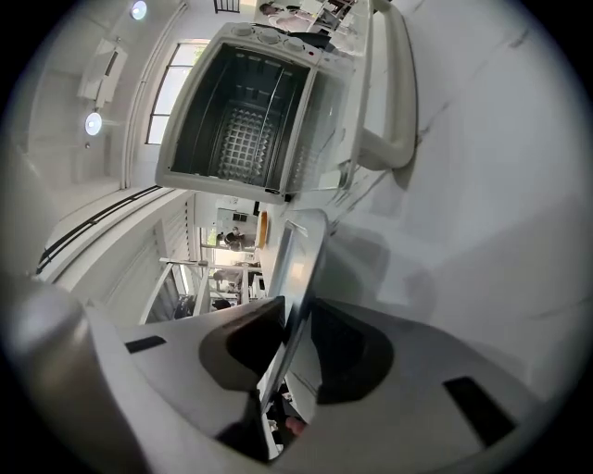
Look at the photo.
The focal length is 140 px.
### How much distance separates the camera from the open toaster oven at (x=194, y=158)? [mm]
253mm

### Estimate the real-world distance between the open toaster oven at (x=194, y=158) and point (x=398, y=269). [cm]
40.0cm

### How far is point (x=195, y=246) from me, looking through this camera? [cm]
402.5cm

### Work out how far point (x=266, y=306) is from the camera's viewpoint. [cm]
8.3cm

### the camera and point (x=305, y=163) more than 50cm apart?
no

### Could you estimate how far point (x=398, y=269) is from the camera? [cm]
8.2cm

